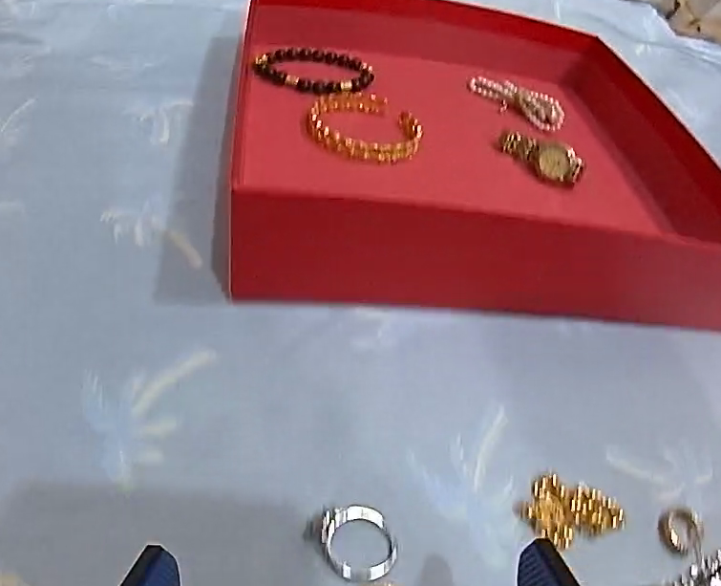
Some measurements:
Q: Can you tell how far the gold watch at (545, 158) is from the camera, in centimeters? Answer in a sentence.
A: The camera is separated from the gold watch at (545, 158) by 29.8 cm.
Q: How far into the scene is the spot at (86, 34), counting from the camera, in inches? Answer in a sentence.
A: The z-distance from the camera to the spot at (86, 34) is 13.9 in.
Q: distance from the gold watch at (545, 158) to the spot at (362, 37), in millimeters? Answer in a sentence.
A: The Euclidean distance from the gold watch at (545, 158) to the spot at (362, 37) measures 155 mm.
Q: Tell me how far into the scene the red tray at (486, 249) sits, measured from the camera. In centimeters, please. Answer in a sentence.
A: Measured from the camera, the red tray at (486, 249) is 19.8 cm away.
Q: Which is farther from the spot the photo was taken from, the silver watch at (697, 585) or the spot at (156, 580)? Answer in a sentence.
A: Comparing how far the silver watch at (697, 585) and the spot at (156, 580) are from the camera, the farther is the silver watch at (697, 585).
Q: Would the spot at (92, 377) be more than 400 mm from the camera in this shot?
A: no
